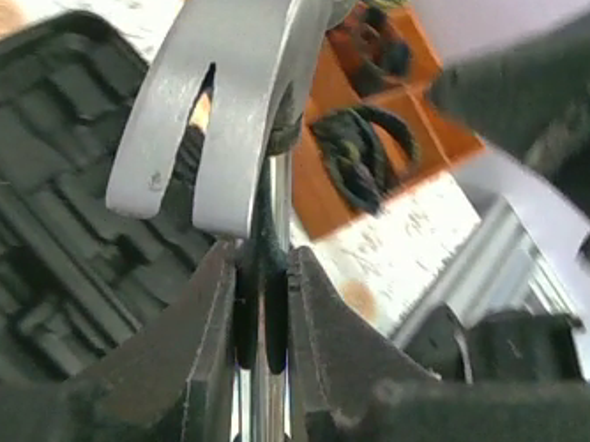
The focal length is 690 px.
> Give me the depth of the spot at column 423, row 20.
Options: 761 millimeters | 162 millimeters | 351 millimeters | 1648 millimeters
761 millimeters
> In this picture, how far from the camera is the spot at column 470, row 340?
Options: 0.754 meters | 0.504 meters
0.504 meters
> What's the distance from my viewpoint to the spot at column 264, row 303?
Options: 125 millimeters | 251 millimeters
125 millimeters
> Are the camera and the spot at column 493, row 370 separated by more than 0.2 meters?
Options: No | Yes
Yes
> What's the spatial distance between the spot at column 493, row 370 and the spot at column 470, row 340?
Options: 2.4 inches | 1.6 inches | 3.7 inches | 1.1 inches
1.1 inches
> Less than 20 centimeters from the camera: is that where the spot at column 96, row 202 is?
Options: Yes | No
No
